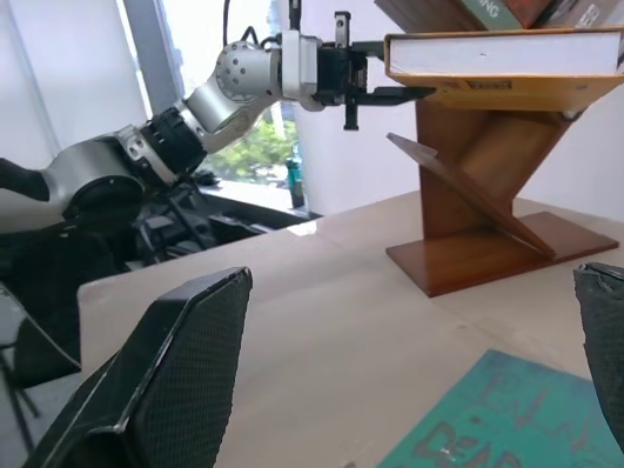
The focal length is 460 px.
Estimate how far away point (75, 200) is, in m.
0.42
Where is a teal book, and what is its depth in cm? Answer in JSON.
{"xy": [518, 441], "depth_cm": 31.2}
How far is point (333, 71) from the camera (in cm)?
42.0
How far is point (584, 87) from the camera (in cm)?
36.9
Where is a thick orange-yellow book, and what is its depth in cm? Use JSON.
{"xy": [547, 68], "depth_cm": 34.6}
